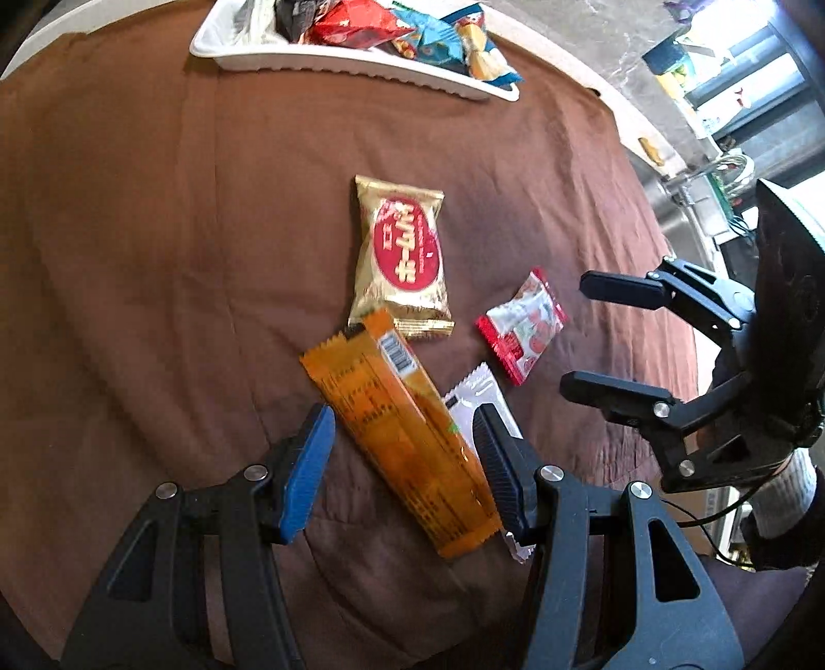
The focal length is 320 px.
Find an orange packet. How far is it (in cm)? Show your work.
Pixel: (376, 385)
Endpoints: (371, 462), (449, 413)
Span in pixels = √((449 - 371)² + (462 - 413)²) = 92 px
Physical span ≈ 3.8 cm
Distance = focal length × physical span / span in pixels = 320 × 3.8 / 92 = 13.2 cm
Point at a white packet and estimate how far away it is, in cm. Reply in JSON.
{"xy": [477, 389], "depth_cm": 14.3}
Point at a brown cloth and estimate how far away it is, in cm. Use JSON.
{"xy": [179, 215], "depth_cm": 11.5}
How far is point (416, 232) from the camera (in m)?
0.155
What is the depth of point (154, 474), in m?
0.094
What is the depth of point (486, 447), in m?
0.096
